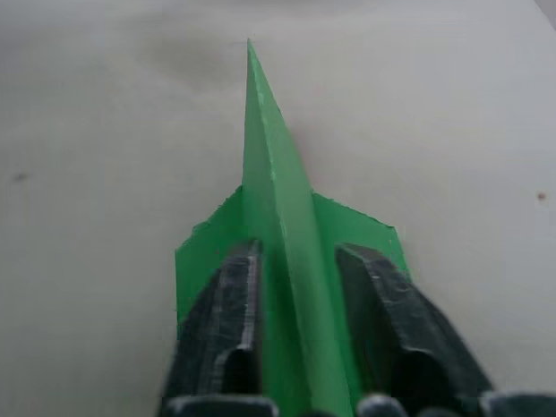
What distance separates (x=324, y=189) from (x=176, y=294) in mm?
67

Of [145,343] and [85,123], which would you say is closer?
[145,343]

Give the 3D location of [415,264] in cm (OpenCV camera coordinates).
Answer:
(4.9, 2.0, 12.5)

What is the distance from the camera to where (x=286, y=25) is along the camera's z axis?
0.179 meters

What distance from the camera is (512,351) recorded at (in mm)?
113

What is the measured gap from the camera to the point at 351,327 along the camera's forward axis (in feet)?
0.256

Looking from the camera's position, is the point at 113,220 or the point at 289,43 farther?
the point at 289,43

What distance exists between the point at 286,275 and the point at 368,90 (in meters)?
0.110

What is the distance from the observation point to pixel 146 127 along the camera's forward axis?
5.91 inches

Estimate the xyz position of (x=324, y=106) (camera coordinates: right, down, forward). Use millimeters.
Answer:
(21, -46, 157)

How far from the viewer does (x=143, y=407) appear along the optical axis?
106 millimetres

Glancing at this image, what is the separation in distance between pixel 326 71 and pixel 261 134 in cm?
7.3

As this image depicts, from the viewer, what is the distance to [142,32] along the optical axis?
0.174m

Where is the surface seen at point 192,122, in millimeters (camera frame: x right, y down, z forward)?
(-37, -37, 152)

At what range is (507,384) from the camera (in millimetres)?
109

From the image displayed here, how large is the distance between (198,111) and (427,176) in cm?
10.1

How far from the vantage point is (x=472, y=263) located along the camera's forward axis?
0.126 metres

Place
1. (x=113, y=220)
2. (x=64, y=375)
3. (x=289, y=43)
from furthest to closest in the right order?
(x=289, y=43) → (x=113, y=220) → (x=64, y=375)

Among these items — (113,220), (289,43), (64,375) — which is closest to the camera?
(64,375)

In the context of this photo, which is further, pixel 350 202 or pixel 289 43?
pixel 289 43

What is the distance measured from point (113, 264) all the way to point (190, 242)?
0.028m

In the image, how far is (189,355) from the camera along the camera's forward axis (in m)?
0.059

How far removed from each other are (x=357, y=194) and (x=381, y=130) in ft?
0.115
